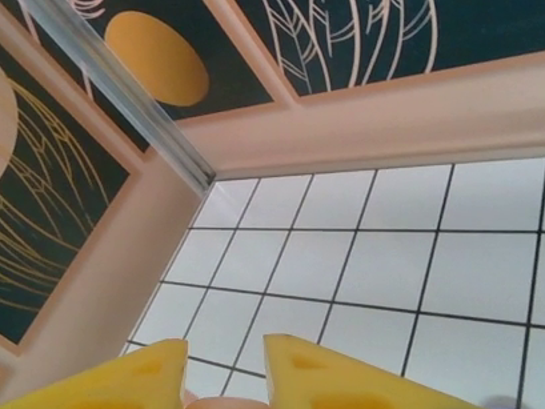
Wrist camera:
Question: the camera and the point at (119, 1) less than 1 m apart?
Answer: yes

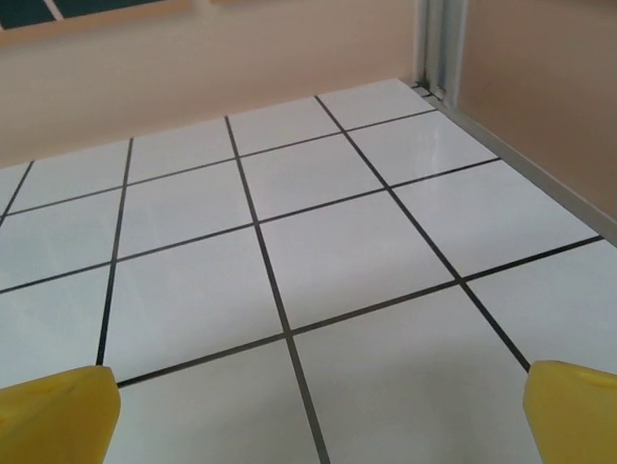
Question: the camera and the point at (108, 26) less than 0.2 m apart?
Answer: no

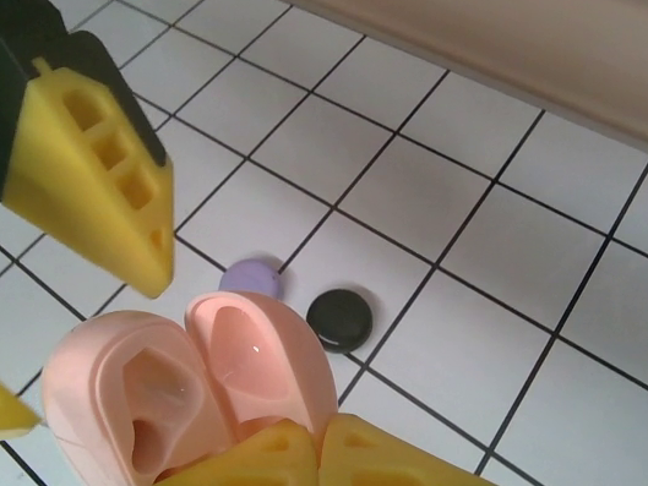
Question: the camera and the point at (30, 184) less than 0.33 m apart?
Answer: yes

